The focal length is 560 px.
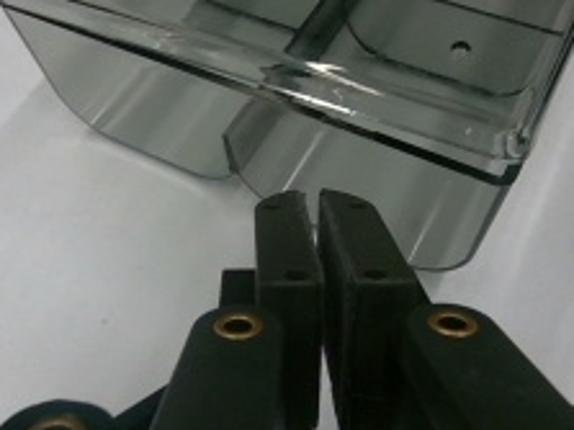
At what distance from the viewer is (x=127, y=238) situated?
0.149 metres

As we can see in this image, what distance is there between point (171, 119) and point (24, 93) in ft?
0.239

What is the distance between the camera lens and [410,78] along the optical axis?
0.169 meters

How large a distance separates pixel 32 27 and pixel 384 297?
108 mm

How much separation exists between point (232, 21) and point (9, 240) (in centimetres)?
9.9

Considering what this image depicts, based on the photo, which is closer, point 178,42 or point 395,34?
point 178,42

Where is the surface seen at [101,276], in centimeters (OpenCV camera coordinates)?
(-4.8, 1.6, 14.3)

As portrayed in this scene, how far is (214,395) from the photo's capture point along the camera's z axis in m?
0.061

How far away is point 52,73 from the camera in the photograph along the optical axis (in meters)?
0.149

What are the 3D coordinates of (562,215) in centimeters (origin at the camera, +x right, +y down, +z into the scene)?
(7.0, 0.0, 14.4)

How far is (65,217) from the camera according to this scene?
0.505 feet

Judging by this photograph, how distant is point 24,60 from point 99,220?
7.5 centimetres

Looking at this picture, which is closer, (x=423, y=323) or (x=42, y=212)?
(x=423, y=323)

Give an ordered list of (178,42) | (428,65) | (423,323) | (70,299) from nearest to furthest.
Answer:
1. (423,323)
2. (178,42)
3. (70,299)
4. (428,65)

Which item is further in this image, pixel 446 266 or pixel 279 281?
pixel 446 266

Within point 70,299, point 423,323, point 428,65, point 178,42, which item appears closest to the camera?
point 423,323

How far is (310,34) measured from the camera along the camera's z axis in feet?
0.503

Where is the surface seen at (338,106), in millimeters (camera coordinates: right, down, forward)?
(9, -20, 104)

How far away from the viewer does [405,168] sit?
4.31 inches

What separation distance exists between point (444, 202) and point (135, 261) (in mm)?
80

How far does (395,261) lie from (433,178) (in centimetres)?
2.8

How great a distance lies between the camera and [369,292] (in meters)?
0.078

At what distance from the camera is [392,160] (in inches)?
4.28
